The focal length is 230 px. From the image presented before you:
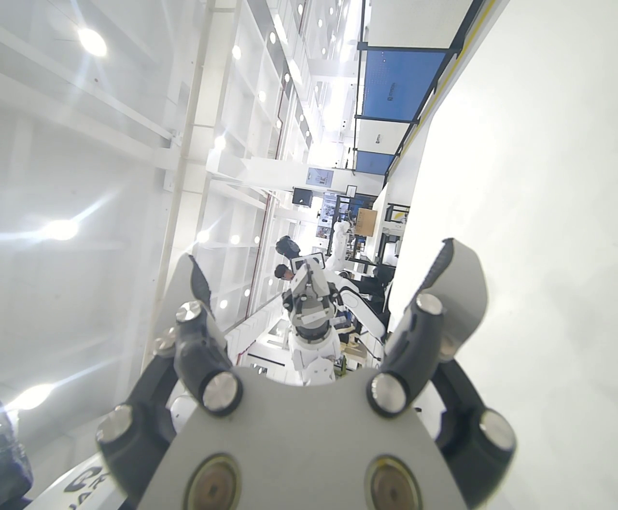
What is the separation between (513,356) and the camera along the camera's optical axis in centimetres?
19.0

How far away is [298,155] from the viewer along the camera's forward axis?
6.241m

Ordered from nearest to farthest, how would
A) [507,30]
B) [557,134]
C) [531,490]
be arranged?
[531,490] → [557,134] → [507,30]

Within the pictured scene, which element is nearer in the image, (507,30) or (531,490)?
(531,490)

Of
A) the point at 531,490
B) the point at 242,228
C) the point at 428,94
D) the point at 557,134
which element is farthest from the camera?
the point at 242,228

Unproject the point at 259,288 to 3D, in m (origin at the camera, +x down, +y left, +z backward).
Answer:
(1.051, 1.342, -5.621)

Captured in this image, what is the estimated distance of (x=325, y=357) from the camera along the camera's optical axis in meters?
0.413

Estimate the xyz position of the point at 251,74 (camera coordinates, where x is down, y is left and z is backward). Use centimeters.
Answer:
(-372.8, 129.4, -462.9)

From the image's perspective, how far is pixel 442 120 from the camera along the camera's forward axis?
52.1 centimetres

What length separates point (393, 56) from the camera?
2.235m

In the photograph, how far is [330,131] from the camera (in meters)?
5.887

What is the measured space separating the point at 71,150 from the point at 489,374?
12.024 ft

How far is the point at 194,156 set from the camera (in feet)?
12.030

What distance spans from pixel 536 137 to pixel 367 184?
4.428 m

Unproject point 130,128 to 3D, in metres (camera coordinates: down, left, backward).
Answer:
(-1.657, 2.540, -2.980)

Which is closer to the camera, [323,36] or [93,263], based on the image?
[93,263]

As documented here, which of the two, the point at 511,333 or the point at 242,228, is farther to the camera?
the point at 242,228

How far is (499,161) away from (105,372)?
4795 millimetres

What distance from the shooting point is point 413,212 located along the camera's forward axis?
0.606 metres

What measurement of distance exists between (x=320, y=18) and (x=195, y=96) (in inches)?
149.77

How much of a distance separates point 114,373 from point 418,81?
5.718m

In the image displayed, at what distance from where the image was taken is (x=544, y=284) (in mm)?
175

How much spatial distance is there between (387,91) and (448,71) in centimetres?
62.4
